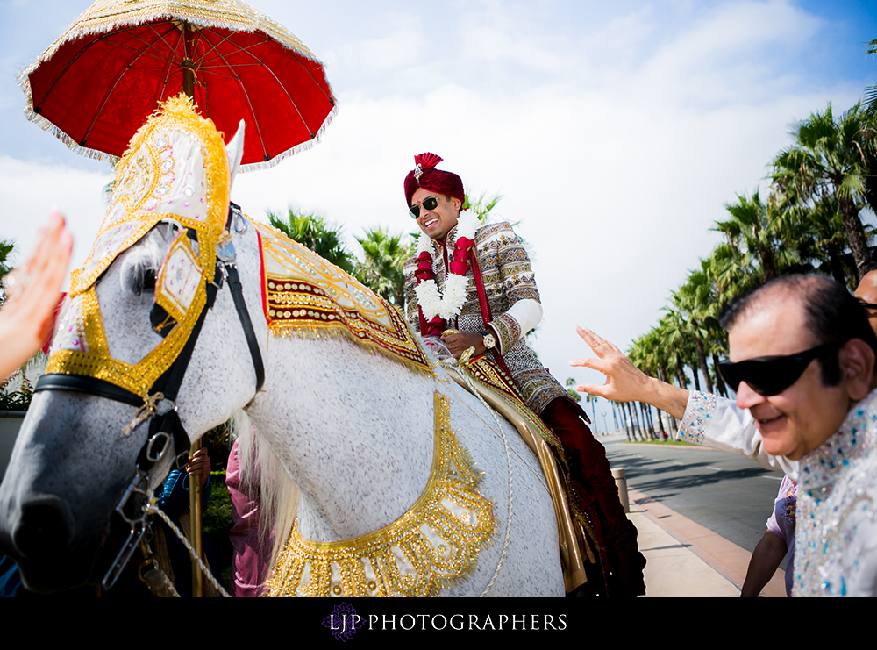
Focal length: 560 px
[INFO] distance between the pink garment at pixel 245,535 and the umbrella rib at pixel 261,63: 1.5 metres
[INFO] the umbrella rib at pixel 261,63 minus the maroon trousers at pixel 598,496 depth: 0.4 metres
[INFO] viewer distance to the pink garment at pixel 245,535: 1.8 metres
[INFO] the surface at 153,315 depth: 0.9 metres
